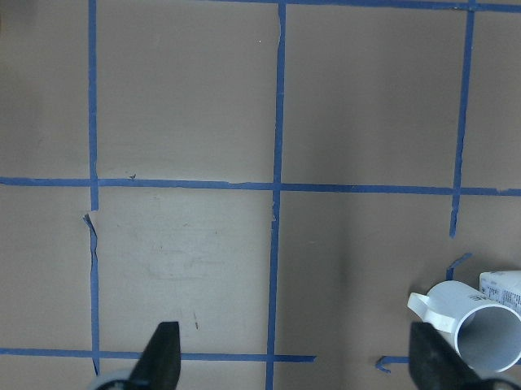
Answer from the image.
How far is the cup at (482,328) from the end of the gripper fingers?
0.441 m.
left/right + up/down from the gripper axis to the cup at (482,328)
Right by 0.270 m and down by 0.151 m.
